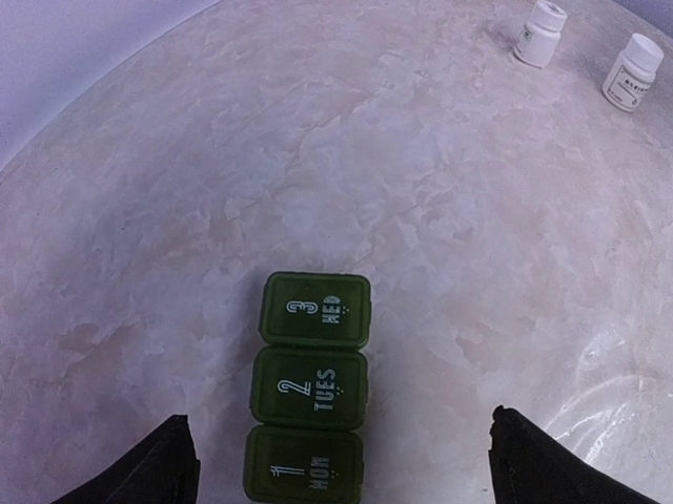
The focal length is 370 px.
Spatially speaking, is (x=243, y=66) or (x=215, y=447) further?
(x=243, y=66)

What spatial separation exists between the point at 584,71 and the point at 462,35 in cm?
11.0

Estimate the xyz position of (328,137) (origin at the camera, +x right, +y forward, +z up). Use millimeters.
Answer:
(-5, 206, 66)

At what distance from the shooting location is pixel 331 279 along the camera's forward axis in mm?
140

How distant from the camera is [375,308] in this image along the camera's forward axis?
0.161m

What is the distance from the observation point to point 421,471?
0.422ft

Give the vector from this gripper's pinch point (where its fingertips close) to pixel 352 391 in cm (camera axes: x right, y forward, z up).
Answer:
(0.4, 2.8, 0.3)

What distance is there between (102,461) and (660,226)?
33.7 centimetres

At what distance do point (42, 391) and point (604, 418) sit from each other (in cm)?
28.1

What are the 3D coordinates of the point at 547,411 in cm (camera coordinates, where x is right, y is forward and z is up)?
(9.2, 13.5, -6.9)

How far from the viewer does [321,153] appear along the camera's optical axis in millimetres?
200

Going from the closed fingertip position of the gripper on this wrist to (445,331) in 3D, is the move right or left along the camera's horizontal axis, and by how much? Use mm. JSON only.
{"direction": "right", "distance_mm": 45}

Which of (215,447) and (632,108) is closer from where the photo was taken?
(215,447)

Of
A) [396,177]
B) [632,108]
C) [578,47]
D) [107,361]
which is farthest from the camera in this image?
[578,47]

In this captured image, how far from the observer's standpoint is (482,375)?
14.4 centimetres

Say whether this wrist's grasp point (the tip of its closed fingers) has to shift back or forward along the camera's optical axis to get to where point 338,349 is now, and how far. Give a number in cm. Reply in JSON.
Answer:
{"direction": "forward", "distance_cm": 3.6}

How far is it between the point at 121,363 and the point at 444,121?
22.2 centimetres

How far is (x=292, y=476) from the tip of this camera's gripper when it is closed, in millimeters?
33

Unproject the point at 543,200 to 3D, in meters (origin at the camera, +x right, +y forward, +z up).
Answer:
(0.113, 0.182, 0.029)

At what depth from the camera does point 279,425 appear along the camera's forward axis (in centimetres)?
11.9

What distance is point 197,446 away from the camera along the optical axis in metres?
0.135

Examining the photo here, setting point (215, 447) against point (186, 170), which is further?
point (186, 170)

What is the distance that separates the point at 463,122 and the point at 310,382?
0.570 feet

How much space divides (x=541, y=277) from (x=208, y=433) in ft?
0.552

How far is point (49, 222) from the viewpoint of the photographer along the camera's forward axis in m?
0.192

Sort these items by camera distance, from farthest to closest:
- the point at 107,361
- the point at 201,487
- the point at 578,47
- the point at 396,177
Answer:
1. the point at 578,47
2. the point at 396,177
3. the point at 107,361
4. the point at 201,487

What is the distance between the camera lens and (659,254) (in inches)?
6.43
